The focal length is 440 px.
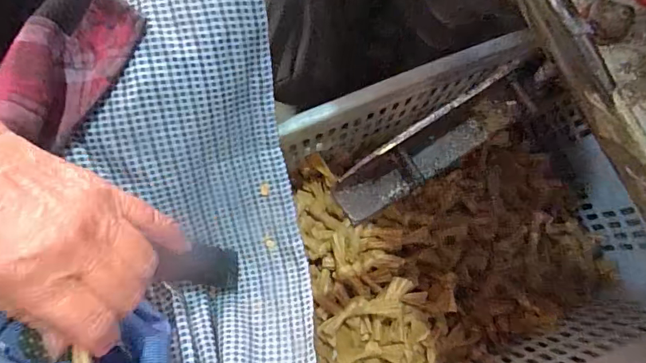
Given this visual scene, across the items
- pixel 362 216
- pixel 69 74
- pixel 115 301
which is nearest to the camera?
pixel 115 301

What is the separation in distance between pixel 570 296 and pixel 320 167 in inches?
16.10

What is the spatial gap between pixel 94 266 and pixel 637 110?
0.260 metres

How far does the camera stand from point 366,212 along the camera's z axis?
0.268m

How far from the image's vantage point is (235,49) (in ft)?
1.107

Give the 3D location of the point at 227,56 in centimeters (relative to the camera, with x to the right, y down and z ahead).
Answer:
(-7.3, -9.6, 33.7)

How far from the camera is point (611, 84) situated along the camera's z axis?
0.196 m

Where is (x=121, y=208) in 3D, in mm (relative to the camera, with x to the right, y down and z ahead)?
(-111, 15, 243)

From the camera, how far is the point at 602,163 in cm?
63.3

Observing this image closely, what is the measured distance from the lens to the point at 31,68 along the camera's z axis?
0.288 m

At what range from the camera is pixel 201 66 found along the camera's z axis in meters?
0.331

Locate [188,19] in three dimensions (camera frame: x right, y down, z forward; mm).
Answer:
(-98, -118, 320)

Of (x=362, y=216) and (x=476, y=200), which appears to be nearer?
(x=362, y=216)

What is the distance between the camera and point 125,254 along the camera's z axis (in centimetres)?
23.1

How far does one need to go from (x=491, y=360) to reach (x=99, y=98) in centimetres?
53.7

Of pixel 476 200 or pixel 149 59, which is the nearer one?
pixel 149 59

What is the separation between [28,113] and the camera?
11.10 inches

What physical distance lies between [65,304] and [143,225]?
0.061 meters

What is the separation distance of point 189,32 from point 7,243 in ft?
0.627

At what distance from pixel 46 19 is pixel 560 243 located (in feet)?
2.293

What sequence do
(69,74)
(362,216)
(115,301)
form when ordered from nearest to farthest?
(115,301)
(362,216)
(69,74)

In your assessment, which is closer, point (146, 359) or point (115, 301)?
point (115, 301)

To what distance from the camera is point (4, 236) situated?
19.7 centimetres
